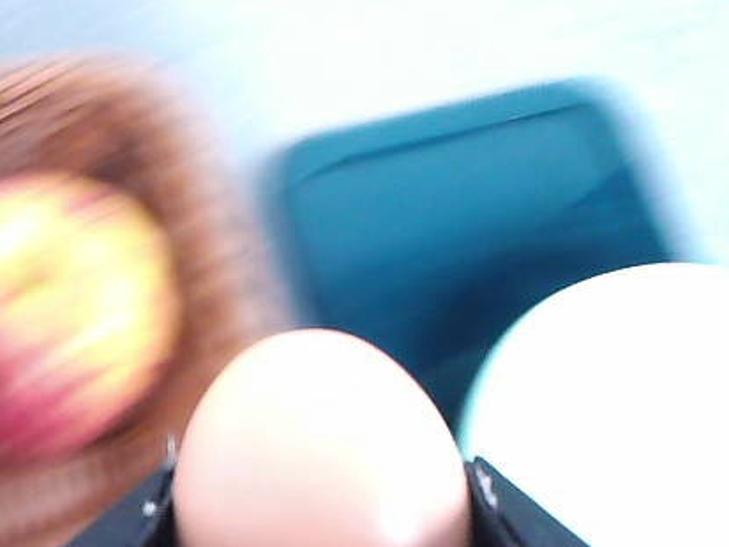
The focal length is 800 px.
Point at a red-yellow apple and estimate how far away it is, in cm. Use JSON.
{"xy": [16, 323], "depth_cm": 19.6}
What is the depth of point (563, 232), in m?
0.337
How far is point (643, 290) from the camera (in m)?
0.278
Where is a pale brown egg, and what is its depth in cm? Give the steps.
Position in the image: (322, 503)
Edge pixels: (177, 523), (468, 523)
Size in the image = 468 − 177 = 291 px
Real size ≈ 4.0 cm
Distance = focal length × real size / size in the image = 800 × 4.0 / 291 = 11.0 cm
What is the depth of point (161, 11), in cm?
33.0
